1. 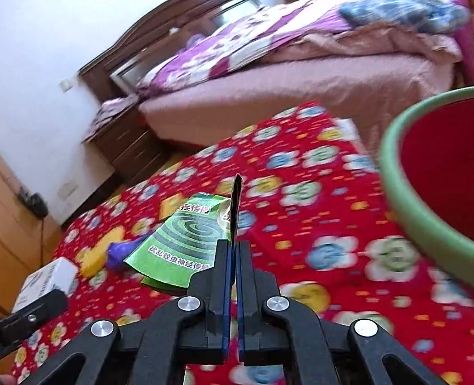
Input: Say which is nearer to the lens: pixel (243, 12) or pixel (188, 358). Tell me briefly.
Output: Should be pixel (188, 358).
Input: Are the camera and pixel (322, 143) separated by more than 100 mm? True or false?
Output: True
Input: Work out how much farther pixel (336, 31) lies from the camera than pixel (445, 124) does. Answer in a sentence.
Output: It's 501 mm deeper.
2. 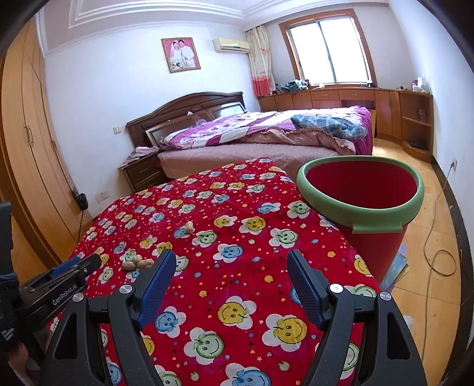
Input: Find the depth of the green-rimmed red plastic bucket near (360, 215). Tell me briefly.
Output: Close to 193 mm.
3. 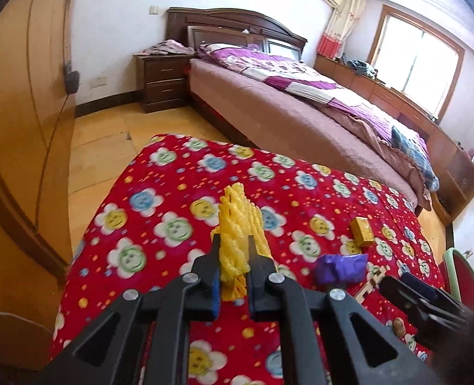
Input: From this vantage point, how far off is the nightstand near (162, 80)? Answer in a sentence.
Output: I'd say 1384 mm.
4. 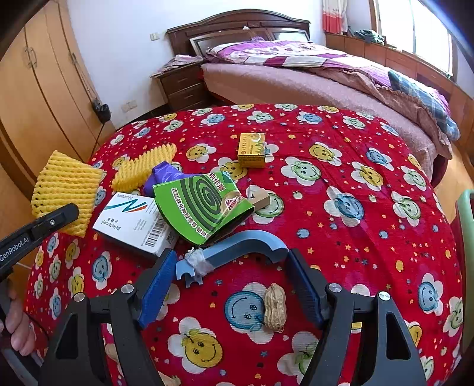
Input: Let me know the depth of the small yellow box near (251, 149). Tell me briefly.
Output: 176 mm.
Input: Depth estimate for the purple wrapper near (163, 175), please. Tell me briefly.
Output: Approximately 159 mm.
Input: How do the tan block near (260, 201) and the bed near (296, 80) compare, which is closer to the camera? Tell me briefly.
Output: Closer: the tan block
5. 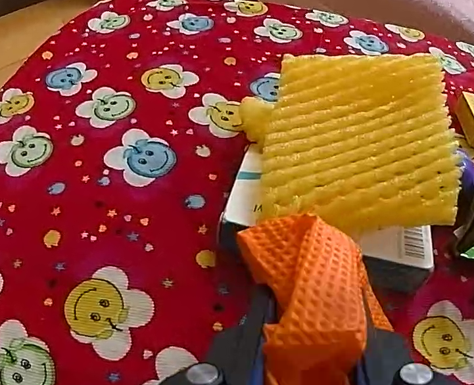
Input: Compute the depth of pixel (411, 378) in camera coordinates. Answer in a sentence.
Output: It's about 69 mm away.
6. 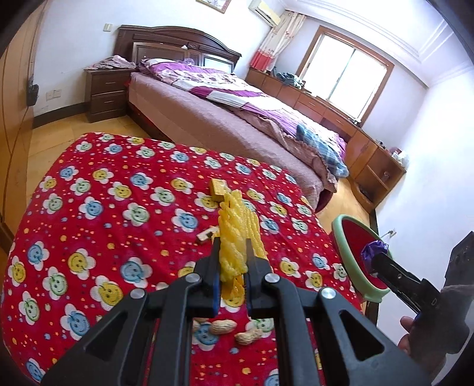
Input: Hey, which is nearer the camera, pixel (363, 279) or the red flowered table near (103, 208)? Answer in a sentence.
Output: The red flowered table near (103, 208) is closest.
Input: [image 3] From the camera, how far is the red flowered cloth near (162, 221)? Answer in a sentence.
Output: I'd estimate 202 mm.
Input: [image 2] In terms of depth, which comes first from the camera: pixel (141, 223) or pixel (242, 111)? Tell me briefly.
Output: Pixel (141, 223), I think.
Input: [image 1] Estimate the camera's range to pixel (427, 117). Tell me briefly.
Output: Approximately 247 mm.
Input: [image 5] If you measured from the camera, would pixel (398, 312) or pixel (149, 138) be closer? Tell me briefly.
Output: Pixel (398, 312), I think.
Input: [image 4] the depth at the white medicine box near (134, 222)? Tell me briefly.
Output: Looks like 139 mm.
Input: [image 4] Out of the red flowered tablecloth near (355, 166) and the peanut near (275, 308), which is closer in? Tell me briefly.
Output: The peanut.
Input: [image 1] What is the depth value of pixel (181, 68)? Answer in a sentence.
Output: It's 1773 mm away.
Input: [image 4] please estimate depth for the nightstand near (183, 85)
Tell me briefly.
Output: Looks like 1458 mm.
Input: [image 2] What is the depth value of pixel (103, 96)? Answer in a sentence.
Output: It's roughly 1556 mm from the lens.
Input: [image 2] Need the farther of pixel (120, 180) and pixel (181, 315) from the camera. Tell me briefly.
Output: pixel (120, 180)
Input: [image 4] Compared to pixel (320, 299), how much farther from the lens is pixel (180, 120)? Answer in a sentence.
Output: It's 231 mm farther away.
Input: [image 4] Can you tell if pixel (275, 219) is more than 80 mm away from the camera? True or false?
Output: True
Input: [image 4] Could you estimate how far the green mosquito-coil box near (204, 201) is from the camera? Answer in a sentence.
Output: I'd estimate 133 mm.
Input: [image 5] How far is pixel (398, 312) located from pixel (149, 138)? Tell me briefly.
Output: Somewhere around 158 mm.
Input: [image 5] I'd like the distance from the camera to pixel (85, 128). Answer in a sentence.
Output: The camera is 229 mm from pixel (85, 128).
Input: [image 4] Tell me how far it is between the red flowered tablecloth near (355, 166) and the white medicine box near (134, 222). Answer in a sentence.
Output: It comes to 222 mm.
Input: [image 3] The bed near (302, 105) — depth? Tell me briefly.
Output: Close to 942 mm.
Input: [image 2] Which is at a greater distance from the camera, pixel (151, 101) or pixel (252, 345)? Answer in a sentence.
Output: Pixel (151, 101) is the more distant one.
